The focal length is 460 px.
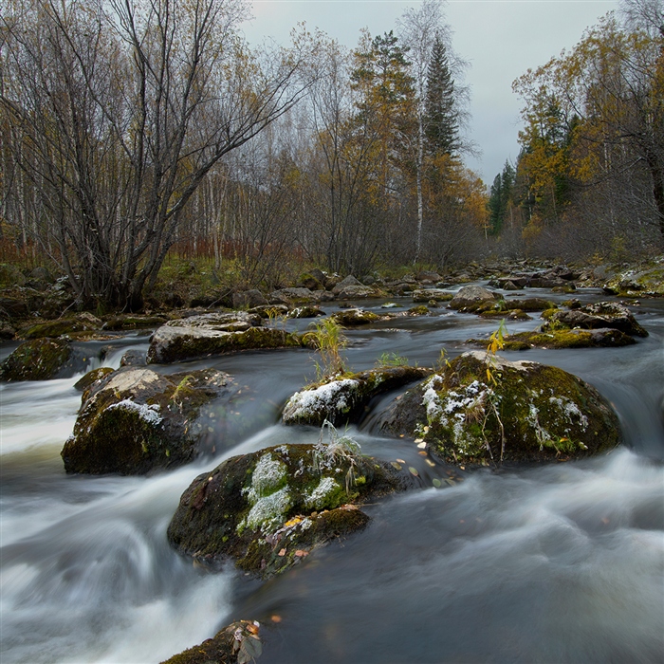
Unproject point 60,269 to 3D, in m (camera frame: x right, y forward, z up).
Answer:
(-7.88, 13.23, 1.80)

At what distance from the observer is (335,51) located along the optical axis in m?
19.8

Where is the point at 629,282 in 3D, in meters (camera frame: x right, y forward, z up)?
(9.26, 14.20, 1.55)

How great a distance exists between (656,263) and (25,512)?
56.8ft

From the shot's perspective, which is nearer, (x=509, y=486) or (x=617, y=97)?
(x=509, y=486)

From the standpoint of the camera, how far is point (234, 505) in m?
2.71

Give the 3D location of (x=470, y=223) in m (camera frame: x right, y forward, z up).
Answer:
(9.81, 32.41, 7.72)

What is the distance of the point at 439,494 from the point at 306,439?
137 cm

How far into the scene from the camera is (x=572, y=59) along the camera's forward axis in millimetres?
20984

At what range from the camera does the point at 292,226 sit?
53.2 ft

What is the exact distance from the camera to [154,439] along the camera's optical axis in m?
4.00

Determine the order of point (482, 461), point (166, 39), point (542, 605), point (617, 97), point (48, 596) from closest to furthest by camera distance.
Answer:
point (542, 605) < point (48, 596) < point (482, 461) < point (166, 39) < point (617, 97)

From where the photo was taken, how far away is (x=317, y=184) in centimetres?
2498

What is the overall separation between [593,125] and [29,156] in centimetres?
1799

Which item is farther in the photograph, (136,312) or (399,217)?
(399,217)

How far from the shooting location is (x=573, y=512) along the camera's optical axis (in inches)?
114

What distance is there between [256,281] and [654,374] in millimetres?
12891

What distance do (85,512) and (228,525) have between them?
1597mm

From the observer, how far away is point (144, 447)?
3969 millimetres

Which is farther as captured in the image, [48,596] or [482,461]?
[482,461]

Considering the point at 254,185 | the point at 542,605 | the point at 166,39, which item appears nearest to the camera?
the point at 542,605

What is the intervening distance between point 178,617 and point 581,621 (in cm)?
196

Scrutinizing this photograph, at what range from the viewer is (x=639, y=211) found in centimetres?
1355
